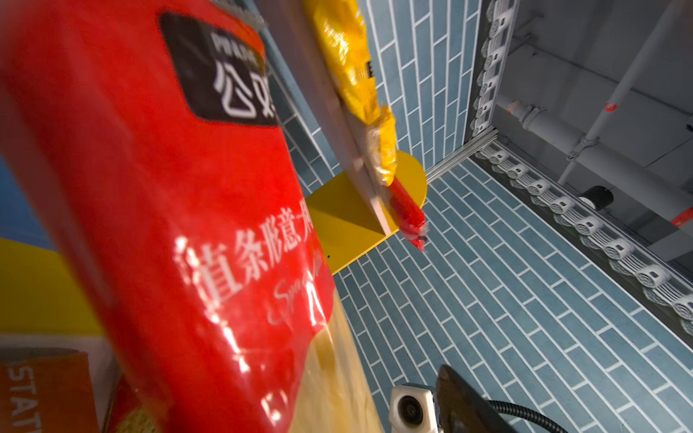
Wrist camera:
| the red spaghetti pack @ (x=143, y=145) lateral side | left |
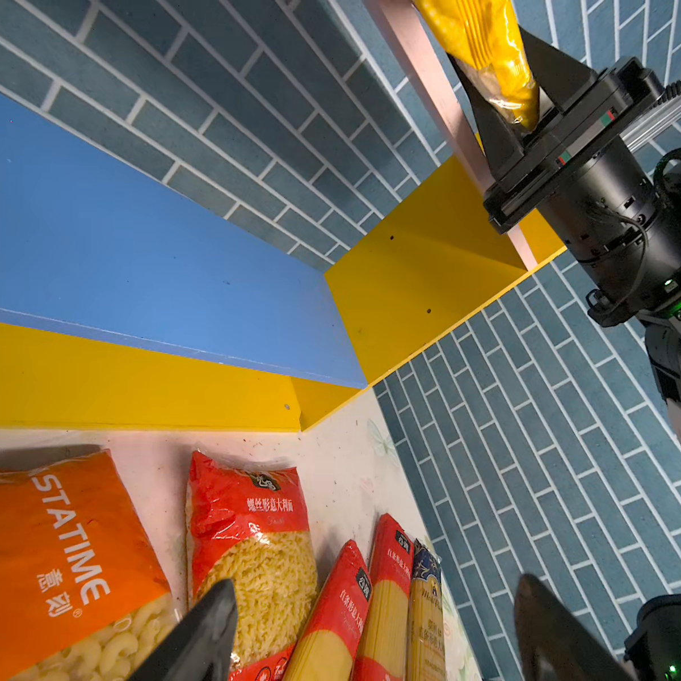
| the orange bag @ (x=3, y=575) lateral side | left |
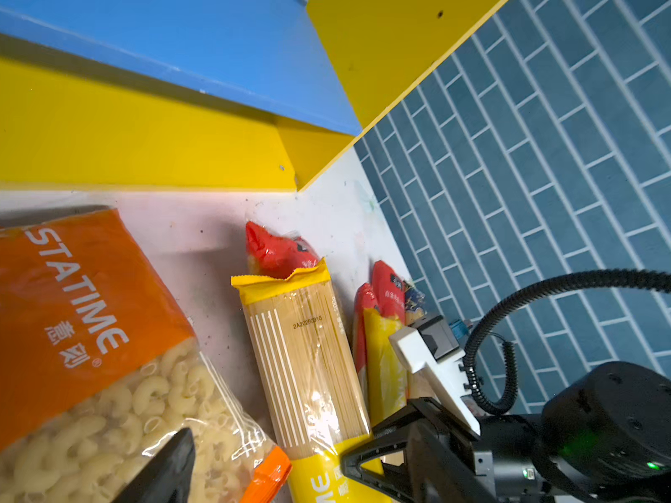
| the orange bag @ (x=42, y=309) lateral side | left |
